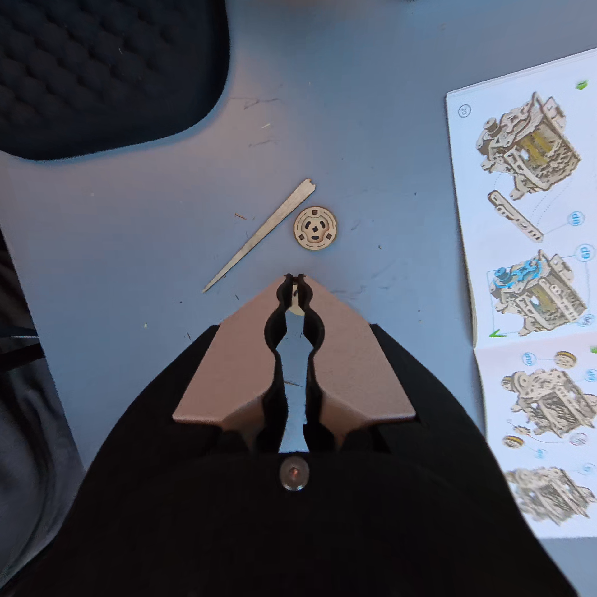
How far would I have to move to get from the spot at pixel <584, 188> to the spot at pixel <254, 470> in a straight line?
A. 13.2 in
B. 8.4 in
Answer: B
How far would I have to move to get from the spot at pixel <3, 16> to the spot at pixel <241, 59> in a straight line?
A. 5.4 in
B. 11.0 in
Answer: A
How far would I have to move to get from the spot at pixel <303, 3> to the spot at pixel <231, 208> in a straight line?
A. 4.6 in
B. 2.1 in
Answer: A
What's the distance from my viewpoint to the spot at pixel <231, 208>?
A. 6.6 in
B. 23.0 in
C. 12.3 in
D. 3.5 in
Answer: A
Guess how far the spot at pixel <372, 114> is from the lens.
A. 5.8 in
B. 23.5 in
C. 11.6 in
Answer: A
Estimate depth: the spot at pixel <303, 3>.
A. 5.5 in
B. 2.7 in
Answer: A
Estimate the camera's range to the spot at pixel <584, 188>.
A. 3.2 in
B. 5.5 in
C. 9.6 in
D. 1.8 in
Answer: B
